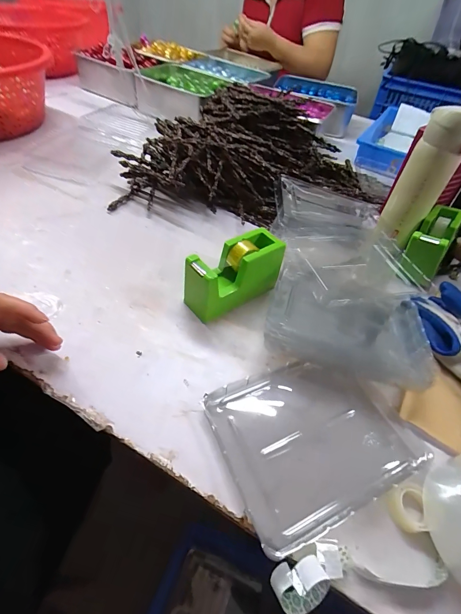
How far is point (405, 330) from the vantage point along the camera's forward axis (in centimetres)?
41.1

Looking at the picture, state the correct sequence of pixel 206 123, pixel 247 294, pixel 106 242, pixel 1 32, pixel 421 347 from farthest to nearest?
1. pixel 1 32
2. pixel 206 123
3. pixel 106 242
4. pixel 247 294
5. pixel 421 347

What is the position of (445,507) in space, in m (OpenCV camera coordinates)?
(0.185, 0.172, 0.274)

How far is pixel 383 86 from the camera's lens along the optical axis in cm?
118.5

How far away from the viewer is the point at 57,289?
42.8 cm

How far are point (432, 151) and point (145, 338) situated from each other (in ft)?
1.510

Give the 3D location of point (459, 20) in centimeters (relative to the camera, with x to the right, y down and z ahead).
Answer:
(107.0, -134.3, 149.4)

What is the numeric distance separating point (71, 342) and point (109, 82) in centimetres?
78.1

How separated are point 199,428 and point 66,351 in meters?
0.177

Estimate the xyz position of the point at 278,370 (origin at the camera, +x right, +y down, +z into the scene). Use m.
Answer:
(0.055, 0.072, 0.365)

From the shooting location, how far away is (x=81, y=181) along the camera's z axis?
59.4 centimetres

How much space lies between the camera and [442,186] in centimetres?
47.3

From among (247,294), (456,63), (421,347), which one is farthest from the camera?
(456,63)

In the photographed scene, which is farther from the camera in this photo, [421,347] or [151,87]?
[151,87]

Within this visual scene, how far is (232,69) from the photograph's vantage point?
93.8cm

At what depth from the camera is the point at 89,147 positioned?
69.2 centimetres

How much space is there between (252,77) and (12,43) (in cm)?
57.9

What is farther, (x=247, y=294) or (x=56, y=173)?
(x=56, y=173)

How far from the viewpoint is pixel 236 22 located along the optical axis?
3.227 feet

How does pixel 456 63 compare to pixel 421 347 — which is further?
pixel 456 63

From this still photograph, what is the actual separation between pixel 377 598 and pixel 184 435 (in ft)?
0.650

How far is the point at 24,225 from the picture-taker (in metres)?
0.514

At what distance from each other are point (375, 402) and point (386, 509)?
10.2 cm
